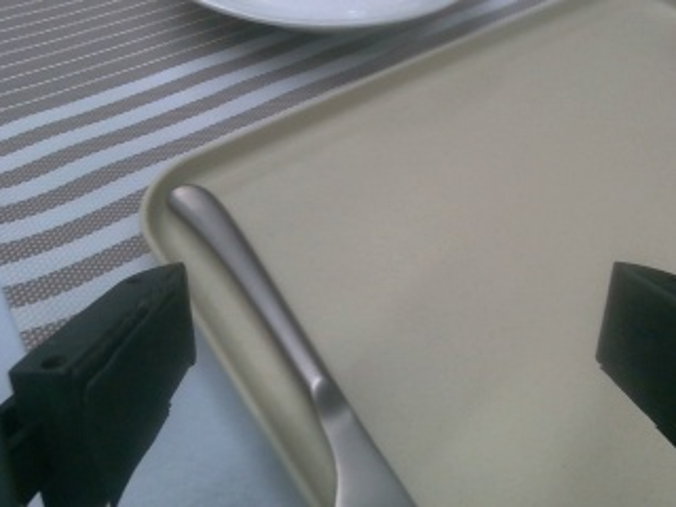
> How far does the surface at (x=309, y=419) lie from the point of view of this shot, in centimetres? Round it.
15 centimetres.
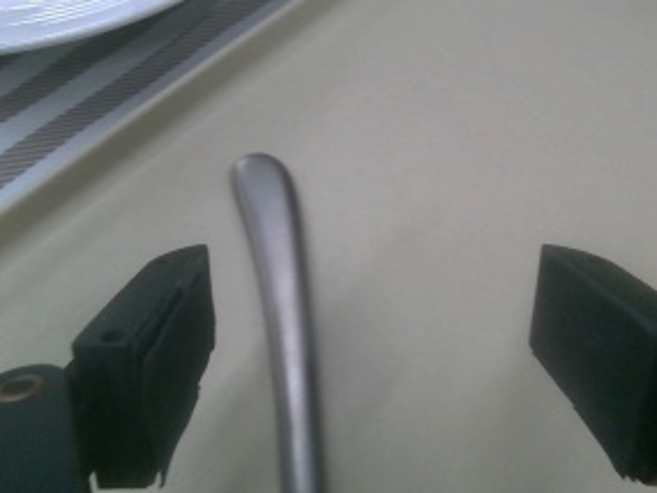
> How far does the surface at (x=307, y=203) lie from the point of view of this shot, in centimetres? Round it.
16 centimetres.
